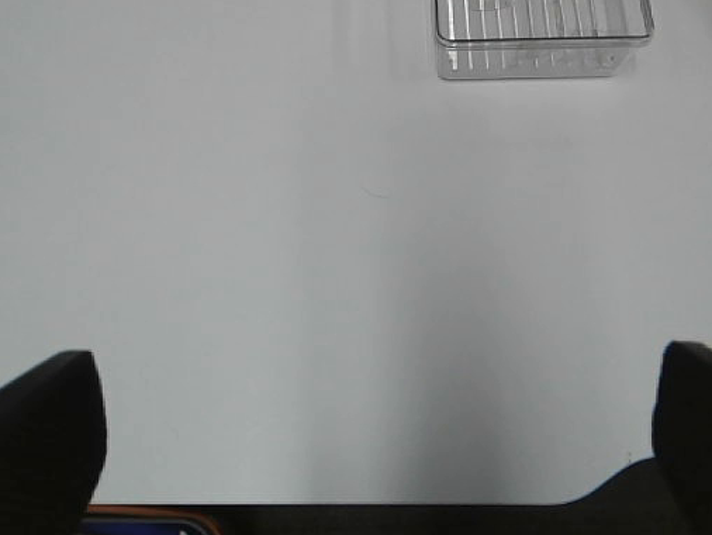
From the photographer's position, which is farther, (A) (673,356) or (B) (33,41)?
(B) (33,41)

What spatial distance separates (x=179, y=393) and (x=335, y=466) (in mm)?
96

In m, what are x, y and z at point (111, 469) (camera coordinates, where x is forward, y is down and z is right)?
(0.387, 0.107, -0.130)

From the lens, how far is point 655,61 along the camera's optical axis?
0.454 m

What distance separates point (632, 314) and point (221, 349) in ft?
0.782

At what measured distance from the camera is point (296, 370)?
40.0cm

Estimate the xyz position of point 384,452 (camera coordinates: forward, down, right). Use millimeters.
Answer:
(386, 100, 16)

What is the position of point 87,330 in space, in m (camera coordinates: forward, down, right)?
(0.408, 0.035, -0.153)

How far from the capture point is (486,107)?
0.446 meters

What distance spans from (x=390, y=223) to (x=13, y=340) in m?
0.226

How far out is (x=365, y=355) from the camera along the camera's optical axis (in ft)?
1.316

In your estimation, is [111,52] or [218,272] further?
[111,52]

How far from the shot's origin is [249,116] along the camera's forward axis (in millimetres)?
447

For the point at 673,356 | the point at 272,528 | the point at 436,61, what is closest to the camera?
the point at 673,356

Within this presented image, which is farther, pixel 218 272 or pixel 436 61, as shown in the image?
pixel 436 61

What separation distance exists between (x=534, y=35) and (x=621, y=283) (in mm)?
179

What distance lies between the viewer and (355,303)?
41.0 cm

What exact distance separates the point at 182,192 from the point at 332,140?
0.326 ft

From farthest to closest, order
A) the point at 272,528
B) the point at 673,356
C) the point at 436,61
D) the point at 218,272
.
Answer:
1. the point at 436,61
2. the point at 218,272
3. the point at 272,528
4. the point at 673,356

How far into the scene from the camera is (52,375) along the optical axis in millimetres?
108

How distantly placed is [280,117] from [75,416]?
0.354 meters

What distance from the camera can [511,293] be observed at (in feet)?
1.344

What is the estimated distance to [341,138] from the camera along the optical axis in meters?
0.441
